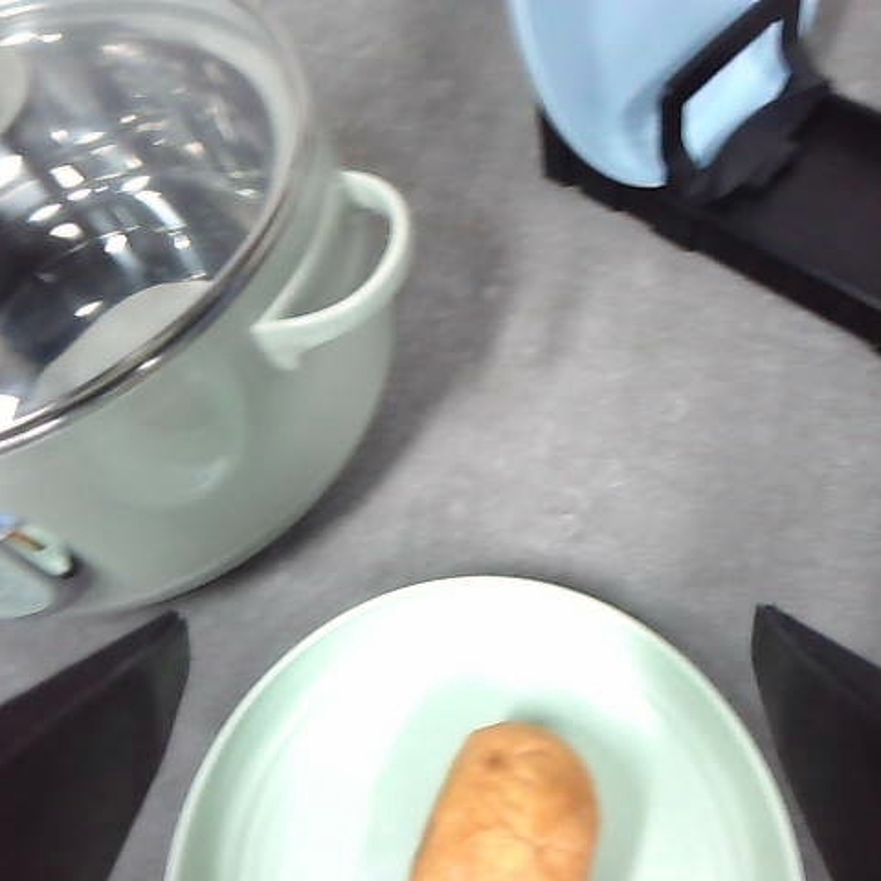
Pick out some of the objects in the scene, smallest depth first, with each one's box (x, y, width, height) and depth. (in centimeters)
brown bread roll: [411, 721, 187, 160], 24.5 cm
light green plate: [165, 576, 639, 305], 30.4 cm
light blue plate: [508, 0, 279, 187], 38.2 cm

